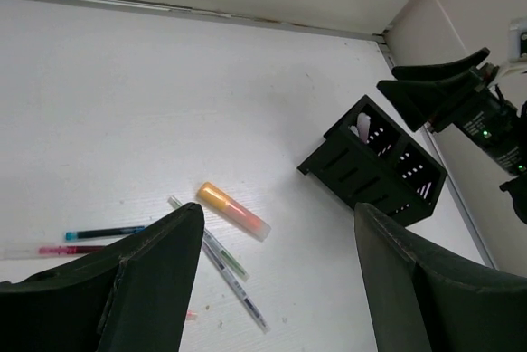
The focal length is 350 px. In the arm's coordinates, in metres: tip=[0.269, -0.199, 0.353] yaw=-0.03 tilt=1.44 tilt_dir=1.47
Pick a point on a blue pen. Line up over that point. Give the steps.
Blue pen: pixel (117, 231)
Where the gripper would land: (157, 318)
Offset right in the image ≈ -0.064 m
Offset up in the image ≈ 0.094 m
Image right, in the arm's axes = (cos(yaw), sin(yaw)) = (cos(-0.03), sin(-0.03)) = (1.000, -0.030)
Image up, in the arm's axes = (-sin(yaw), cos(yaw)) = (0.030, 1.000)
Move = offset right × image right + offset up × image up = -0.064 × (1.000, -0.030) + 0.094 × (0.030, 1.000) = (-0.061, 0.096) m
New position = tip + move = (0.269, -0.199) + (-0.061, 0.096) = (0.208, -0.103) m
Distance to move = √((-0.061)² + 0.096²) = 0.114 m
Lined up before the move (within 0.02 m)? 0.114 ≥ 0.02, so no
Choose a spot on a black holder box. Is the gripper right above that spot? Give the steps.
Black holder box: pixel (386, 172)
Where the gripper would land: (157, 318)
Offset right in the image ≈ 0.260 m
Offset up in the image ≈ 0.193 m
Image right, in the arm's axes = (cos(yaw), sin(yaw)) = (cos(-0.03), sin(-0.03)) = (1.000, -0.030)
Image up, in the arm's axes = (-sin(yaw), cos(yaw)) = (0.030, 1.000)
Move = offset right × image right + offset up × image up = 0.260 × (1.000, -0.030) + 0.193 × (0.030, 1.000) = (0.266, 0.185) m
New position = tip + move = (0.269, -0.199) + (0.266, 0.185) = (0.535, -0.014) m
Distance to move = √(0.266² + 0.185²) = 0.324 m
Lined up (within 0.02 m)? 0.324 ≥ 0.02, so no
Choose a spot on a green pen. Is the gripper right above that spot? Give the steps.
Green pen: pixel (211, 242)
Where the gripper would land: (157, 318)
Offset right in the image ≈ 0.052 m
Offset up in the image ≈ 0.099 m
Image right, in the arm's axes = (cos(yaw), sin(yaw)) = (cos(-0.03), sin(-0.03)) = (1.000, -0.030)
Image up, in the arm's axes = (-sin(yaw), cos(yaw)) = (0.030, 1.000)
Move = offset right × image right + offset up × image up = 0.052 × (1.000, -0.030) + 0.099 × (0.030, 1.000) = (0.055, 0.097) m
New position = tip + move = (0.269, -0.199) + (0.055, 0.097) = (0.324, -0.102) m
Distance to move = √(0.055² + 0.097²) = 0.112 m
Lined up (within 0.02 m)? 0.112 ≥ 0.02, so no
